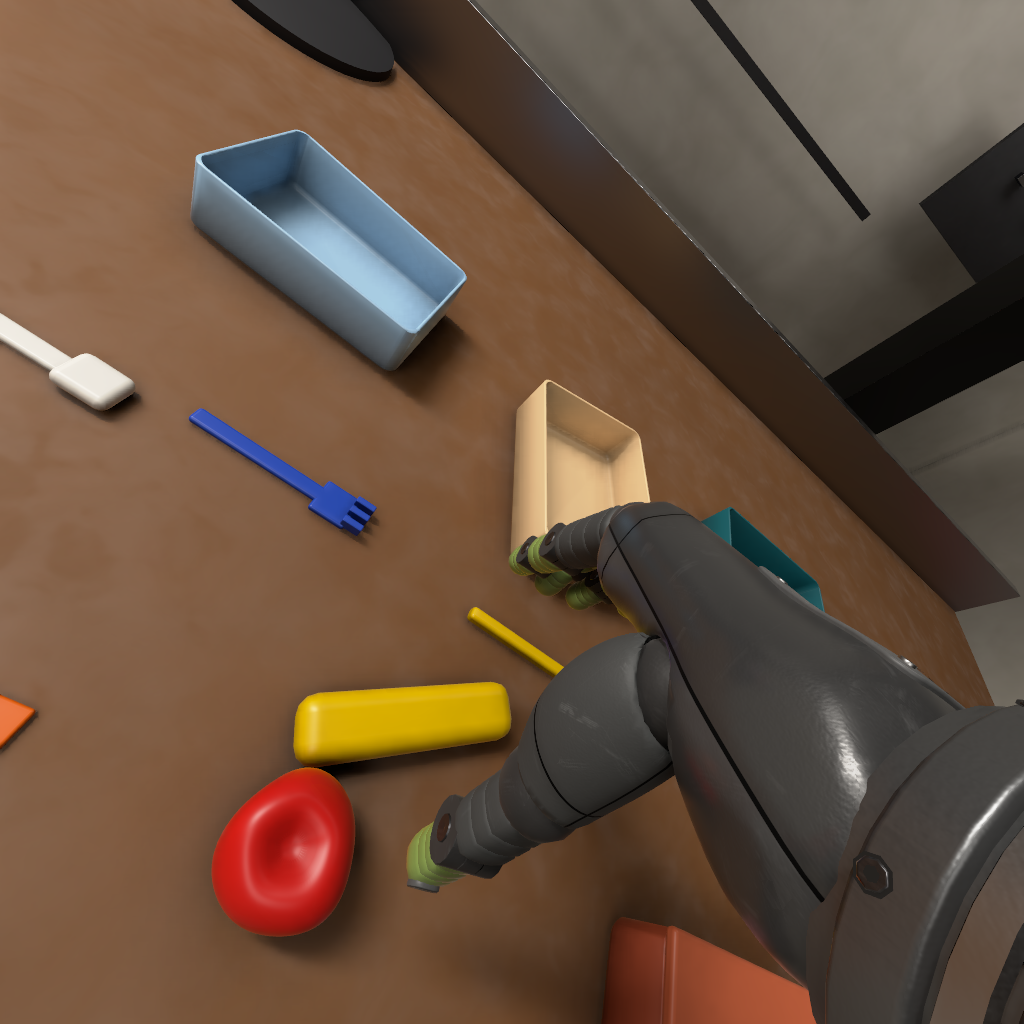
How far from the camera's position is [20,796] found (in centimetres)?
18.1

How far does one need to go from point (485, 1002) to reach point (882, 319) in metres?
4.808

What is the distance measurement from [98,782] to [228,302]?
301mm

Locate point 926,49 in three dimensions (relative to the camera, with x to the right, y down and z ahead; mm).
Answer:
(2370, -2645, 2663)

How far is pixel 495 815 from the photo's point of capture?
0.377 feet

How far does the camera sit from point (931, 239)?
3230mm

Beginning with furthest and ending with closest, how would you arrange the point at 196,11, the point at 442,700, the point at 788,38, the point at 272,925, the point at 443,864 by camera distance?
the point at 788,38 > the point at 196,11 > the point at 442,700 > the point at 272,925 > the point at 443,864

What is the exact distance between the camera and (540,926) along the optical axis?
268 mm

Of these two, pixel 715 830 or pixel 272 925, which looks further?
pixel 272 925

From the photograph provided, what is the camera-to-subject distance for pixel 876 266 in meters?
3.418

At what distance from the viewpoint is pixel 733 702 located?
73 millimetres

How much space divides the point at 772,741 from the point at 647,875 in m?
0.343

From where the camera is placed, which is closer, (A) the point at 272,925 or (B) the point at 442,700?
(A) the point at 272,925

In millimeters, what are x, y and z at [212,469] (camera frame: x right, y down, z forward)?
(-178, -25, 278)

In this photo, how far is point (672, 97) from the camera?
3.090m

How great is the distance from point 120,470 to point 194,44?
47.4cm

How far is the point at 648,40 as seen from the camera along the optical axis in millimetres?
2938

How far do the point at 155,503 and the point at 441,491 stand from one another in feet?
0.597

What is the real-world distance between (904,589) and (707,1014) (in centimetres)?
102.3

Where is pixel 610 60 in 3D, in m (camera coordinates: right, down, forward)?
(0.645, -2.956, 3.048)

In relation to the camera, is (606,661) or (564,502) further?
(564,502)

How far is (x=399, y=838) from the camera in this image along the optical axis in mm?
248

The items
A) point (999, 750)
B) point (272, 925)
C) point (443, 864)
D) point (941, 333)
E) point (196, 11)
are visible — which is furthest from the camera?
point (941, 333)
